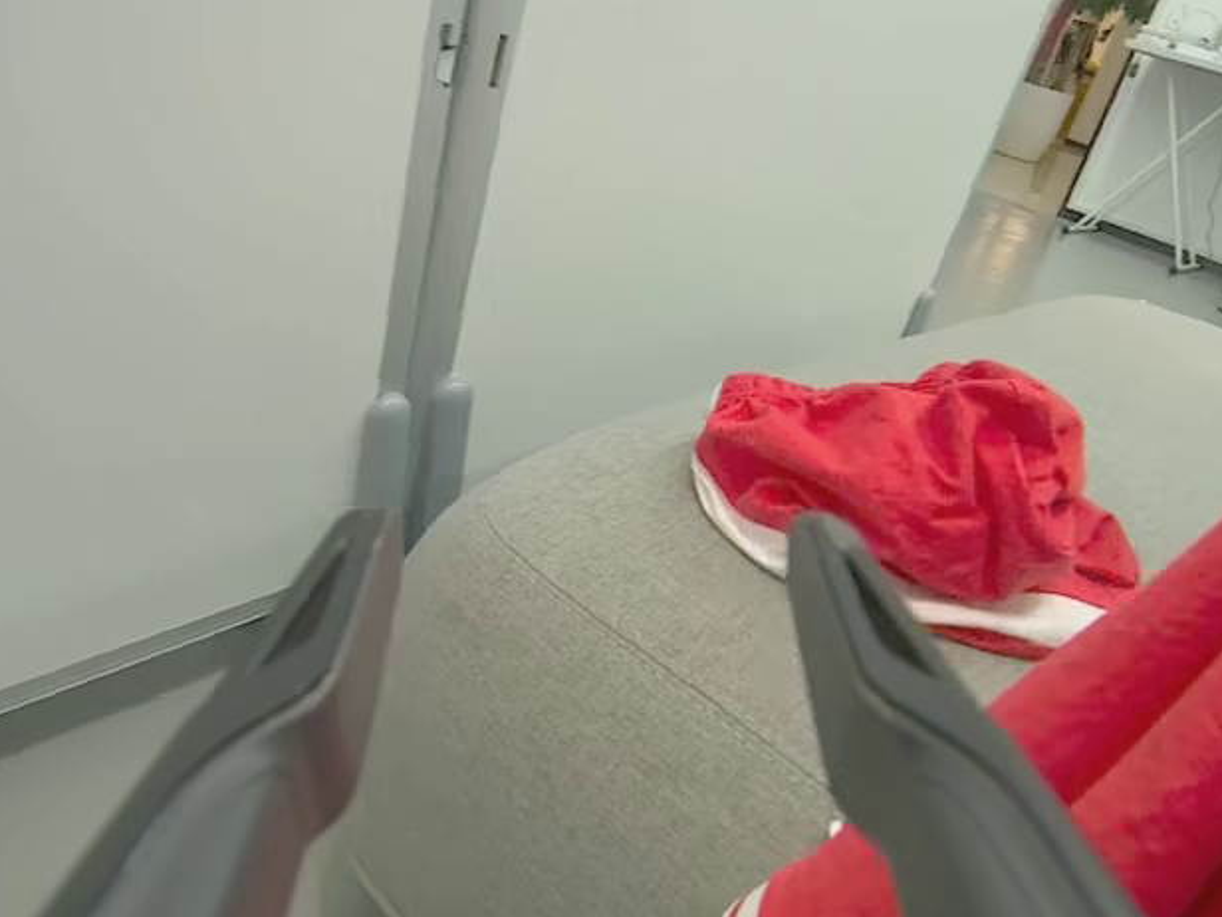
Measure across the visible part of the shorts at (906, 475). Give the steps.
True size ≈ 20.3 cm
Endpoints: (713, 406), (1135, 558)
Size in the image = √((1135 − 713)² + (558 − 406)²) = 449 px
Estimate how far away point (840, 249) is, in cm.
115.0
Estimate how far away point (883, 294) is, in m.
1.31
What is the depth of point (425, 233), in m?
0.69
